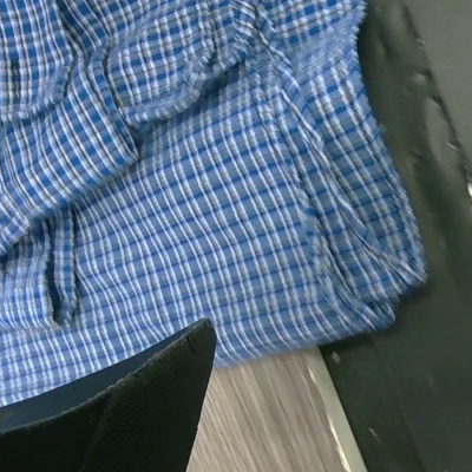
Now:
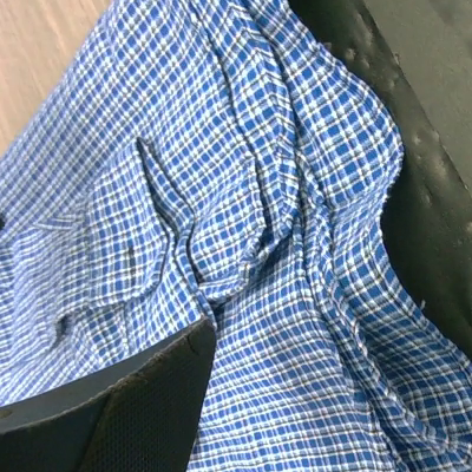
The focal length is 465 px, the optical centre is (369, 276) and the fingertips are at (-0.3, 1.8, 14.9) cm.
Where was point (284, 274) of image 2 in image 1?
[234, 96]
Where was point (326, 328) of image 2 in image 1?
[285, 145]
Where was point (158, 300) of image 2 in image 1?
[58, 119]
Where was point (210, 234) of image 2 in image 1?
[138, 52]
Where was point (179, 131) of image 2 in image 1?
out of view
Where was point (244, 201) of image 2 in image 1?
[188, 21]
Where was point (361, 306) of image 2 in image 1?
[323, 123]
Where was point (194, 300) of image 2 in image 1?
[111, 123]
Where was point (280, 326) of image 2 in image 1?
[223, 148]
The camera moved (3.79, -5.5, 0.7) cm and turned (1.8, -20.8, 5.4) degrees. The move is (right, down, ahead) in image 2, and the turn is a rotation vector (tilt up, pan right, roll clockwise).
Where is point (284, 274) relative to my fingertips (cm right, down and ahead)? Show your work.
Match in image 1: (234, 96)
Lens distortion: small
Without the rotation = (234, 96) rotated by (-1.8, 20.8, -5.4) degrees = (392, 125)
Disparity in y = 125 - 274 = -149 px
Pixels from centre = 125 - 276 = -151 px
Depth = (focal length * move down - pixels from centre * move ahead) / disparity = (465 * (-5.5) - (-151) * 0.7) / (-149) = (-2557.5 - (-105.7)) / (-149) = -2451.8 / (-149) = 16.5 cm
Right of the camera = (x - centre x) * depth / focal length = (284 - 369) * 16.5 / 465 = -3.0 cm
Down from the camera = (y - centre y) * depth / focal length = (274 - 276) * 16.5 / 465 = -0.1 cm
Offset = (right, down, depth) - fingertips = (-3.0, -0.1, 16.5) - (-0.3, 1.8, 14.9) = (-2.7, -1.9, 1.6) cm
If I closed now, would that point be between the fingertips? no
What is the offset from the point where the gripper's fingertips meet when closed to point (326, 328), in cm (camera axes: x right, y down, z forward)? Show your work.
Match in image 1: (285, 145)
Lens distortion: small
Without the rotation = (285, 145) rotated by (-1.8, 20.8, -5.4) degrees = (444, 162)
Disparity in y = 162 - 328 = -166 px
Pixels from centre = 162 - 276 = -114 px
Depth = (focal length * move down - pixels from centre * move ahead) / disparity = (465 * (-5.5) - (-114) * 0.7) / (-166) = (-2557.5 - (-79.8)) / (-166) = -2477.7 / (-166) = 14.9 cm
Right of the camera = (x - centre x) * depth / focal length = (326 - 369) * 14.9 / 465 = -1.4 cm
Down from the camera = (y - centre y) * depth / focal length = (328 - 276) * 14.9 / 465 = 1.7 cm
Offset = (right, down, depth) - fingertips = (-1.4, 1.7, 14.9) - (-0.3, 1.8, 14.9) = (-1.1, -0.1, 0.0) cm
If I closed now, would that point be between the fingertips? yes
